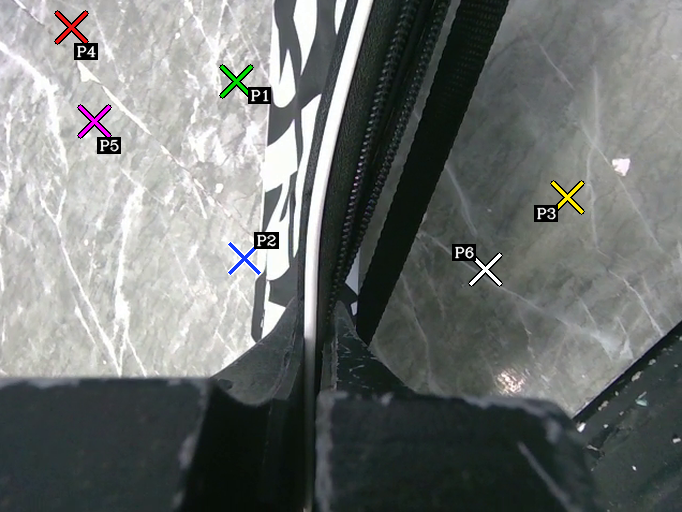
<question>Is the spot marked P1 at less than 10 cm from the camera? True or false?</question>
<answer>False.</answer>
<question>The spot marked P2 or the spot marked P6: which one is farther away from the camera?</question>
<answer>The spot marked P2, by depth.</answer>
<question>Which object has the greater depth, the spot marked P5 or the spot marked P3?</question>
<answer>The spot marked P5 is farther.</answer>
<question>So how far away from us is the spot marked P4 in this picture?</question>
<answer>That's 34.2 cm.</answer>
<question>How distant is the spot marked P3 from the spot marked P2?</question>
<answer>Straight line: 20.0 cm.</answer>
